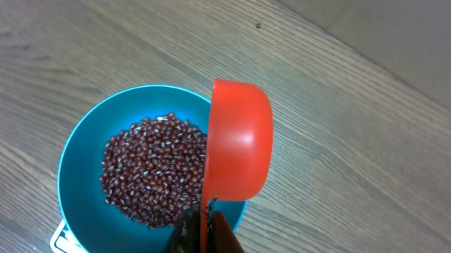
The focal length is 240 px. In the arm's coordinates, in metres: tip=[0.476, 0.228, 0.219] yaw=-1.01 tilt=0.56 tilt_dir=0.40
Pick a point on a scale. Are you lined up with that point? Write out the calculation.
Scale: at (65, 246)
Going straight down, the gripper lands at: (194, 185)
Gap right in the picture ≈ -0.146 m
Gap up in the picture ≈ -0.071 m
Picture right, in the arm's axes = (cos(yaw), sin(yaw)) = (cos(-1.01), sin(-1.01)) = (0.532, -0.847)
Picture up, in the arm's axes = (-sin(yaw), cos(yaw)) = (0.847, 0.532)
Move = gap right · picture right + gap up · picture up = -0.146 · (0.532, -0.847) + (-0.071) · (0.847, 0.532) = (-0.138, 0.086) m
Goal = tip + move = (0.476, 0.228) + (-0.138, 0.086) = (0.338, 0.314) m
Distance to move = √((-0.138)² + 0.086²) = 0.163 m
Lined up (within 0.02 m)? 0.163 ≥ 0.02, so no
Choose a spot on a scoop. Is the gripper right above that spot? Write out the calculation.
Scoop: at (240, 126)
Going straight down, the gripper lands at: (194, 185)
Gap right in the picture ≈ 0.013 m
Gap up in the picture ≈ 0.039 m
Picture right, in the arm's axes = (cos(yaw), sin(yaw)) = (cos(-1.01), sin(-1.01)) = (0.532, -0.847)
Picture up, in the arm's axes = (-sin(yaw), cos(yaw)) = (0.847, 0.532)
Move = gap right · picture right + gap up · picture up = 0.013 · (0.532, -0.847) + 0.039 · (0.847, 0.532) = (0.040, 0.010) m
Goal = tip + move = (0.476, 0.228) + (0.040, 0.010) = (0.516, 0.238) m
Distance to move = √(0.040² + 0.010²) = 0.041 m
Lined up (within 0.02 m)? 0.041 ≥ 0.02, so no
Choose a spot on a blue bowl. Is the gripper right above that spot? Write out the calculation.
Blue bowl: at (125, 245)
Going straight down, the gripper lands at: (194, 185)
Gap right in the picture ≈ -0.066 m
Gap up in the picture ≈ -0.054 m
Picture right, in the arm's axes = (cos(yaw), sin(yaw)) = (cos(-1.01), sin(-1.01)) = (0.532, -0.847)
Picture up, in the arm's axes = (-sin(yaw), cos(yaw)) = (0.847, 0.532)
Move = gap right · picture right + gap up · picture up = -0.066 · (0.532, -0.847) + (-0.054) · (0.847, 0.532) = (-0.081, 0.027) m
Goal = tip + move = (0.476, 0.228) + (-0.081, 0.027) = (0.395, 0.255) m
Distance to move = √((-0.081)² + 0.027²) = 0.085 m
Lined up (within 0.02 m)? 0.085 ≥ 0.02, so no
